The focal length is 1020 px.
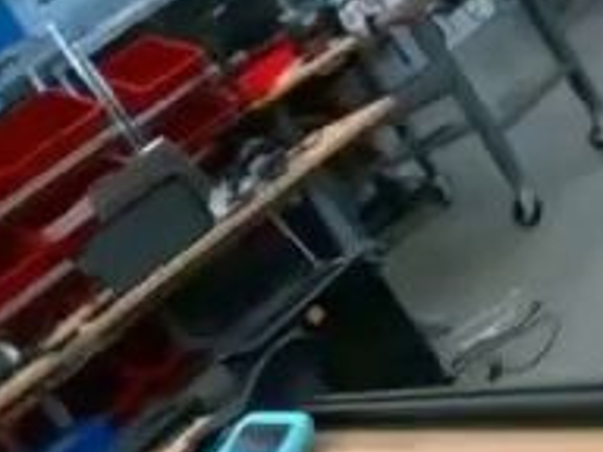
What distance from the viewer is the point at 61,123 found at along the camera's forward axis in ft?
11.623

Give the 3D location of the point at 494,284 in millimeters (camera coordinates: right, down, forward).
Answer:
(618, 193, 3296)

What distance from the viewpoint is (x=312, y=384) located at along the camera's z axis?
2.618 ft

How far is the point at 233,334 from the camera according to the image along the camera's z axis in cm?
323.3

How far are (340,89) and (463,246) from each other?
0.734m

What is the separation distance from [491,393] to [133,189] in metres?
2.556

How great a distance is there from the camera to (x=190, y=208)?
3065 millimetres

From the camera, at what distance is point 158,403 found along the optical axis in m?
3.188

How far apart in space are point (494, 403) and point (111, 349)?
2732mm

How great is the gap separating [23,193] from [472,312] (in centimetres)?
153.5

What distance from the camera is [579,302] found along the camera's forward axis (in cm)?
274.7

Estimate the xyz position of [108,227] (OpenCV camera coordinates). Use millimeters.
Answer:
(-573, 10, 3007)

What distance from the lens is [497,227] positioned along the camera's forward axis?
3.777 m

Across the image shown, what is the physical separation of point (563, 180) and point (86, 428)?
202.4 centimetres

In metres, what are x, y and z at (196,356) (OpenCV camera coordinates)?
(-0.343, 0.425, 3.260)

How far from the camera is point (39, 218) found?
3.481 meters

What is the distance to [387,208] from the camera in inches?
172.54
